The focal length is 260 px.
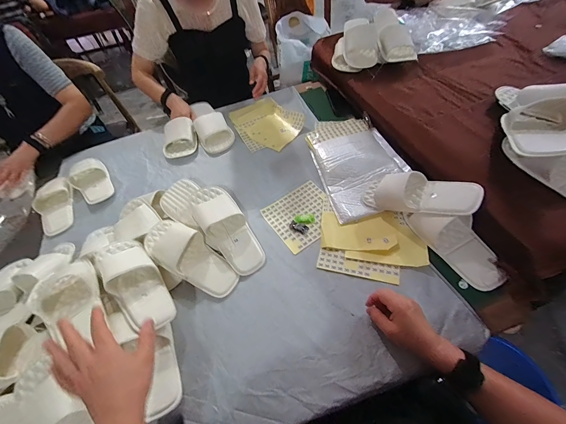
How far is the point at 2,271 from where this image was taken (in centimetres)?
64.8

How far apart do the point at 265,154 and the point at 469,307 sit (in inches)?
24.80

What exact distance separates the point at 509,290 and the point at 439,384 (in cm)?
22.0

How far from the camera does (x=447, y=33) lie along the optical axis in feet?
2.660

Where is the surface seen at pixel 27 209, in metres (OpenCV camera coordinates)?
(-0.749, -0.009, 0.766)

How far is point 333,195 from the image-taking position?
0.676 meters

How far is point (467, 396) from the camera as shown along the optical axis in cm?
37.9

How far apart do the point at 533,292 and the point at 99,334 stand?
27.04 inches

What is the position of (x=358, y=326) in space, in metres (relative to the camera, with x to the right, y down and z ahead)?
(0.141, 0.216, 0.490)

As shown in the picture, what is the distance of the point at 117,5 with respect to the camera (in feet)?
5.633

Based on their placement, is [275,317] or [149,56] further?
[149,56]

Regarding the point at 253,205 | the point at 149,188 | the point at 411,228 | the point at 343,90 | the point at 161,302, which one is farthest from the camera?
the point at 343,90

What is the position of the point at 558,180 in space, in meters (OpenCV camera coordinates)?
(0.517, -0.059, 0.490)

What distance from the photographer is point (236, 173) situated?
0.779 metres

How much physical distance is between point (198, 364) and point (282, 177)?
19.39 inches

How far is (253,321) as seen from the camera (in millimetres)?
512

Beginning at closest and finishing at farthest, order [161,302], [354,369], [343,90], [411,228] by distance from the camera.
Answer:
[354,369] → [161,302] → [411,228] → [343,90]

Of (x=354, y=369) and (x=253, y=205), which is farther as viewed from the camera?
(x=253, y=205)

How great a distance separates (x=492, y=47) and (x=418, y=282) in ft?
2.690

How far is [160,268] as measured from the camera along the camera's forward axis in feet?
1.916

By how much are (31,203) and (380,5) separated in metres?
1.482

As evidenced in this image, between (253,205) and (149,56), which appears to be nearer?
(253,205)

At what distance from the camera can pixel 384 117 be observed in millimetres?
722
